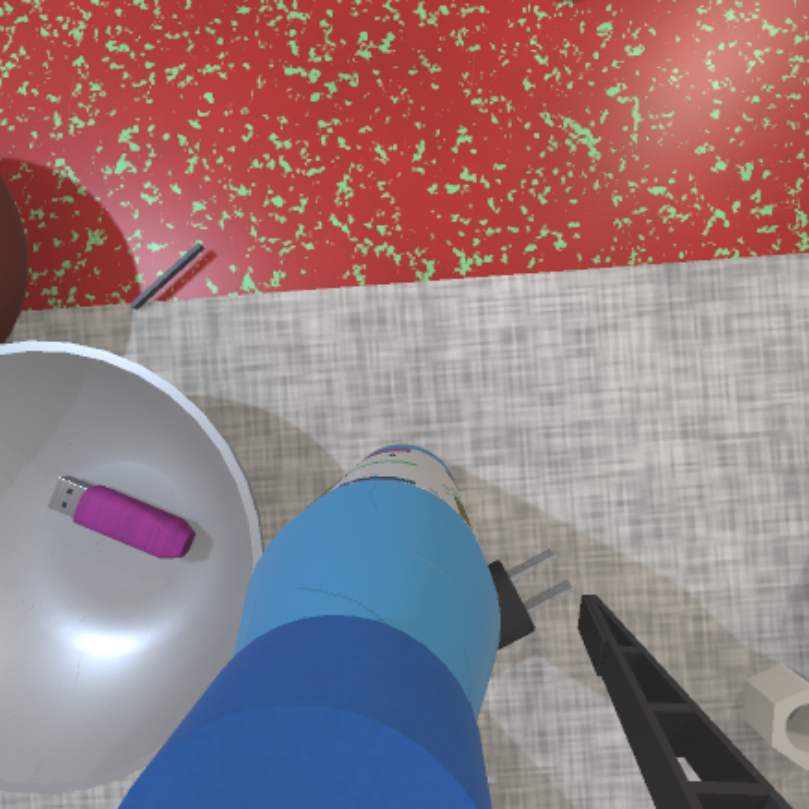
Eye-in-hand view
Does the end effector have to travel left to line up with the nut seen at (806,726)? Reply YES or NO.
NO
Relative move from jaws to the spot at (761,320)?
Right: 11.6 cm, up: 9.6 cm, forward: 4.7 cm
how far from the driver bit seen at (167,276) are the gripper tips right now
16.6 cm
For a straight-on approach to the plug seen at (122,518), what lateral and vertical repositioning does the gripper need first?
Left: 12.1 cm, up: 3.0 cm
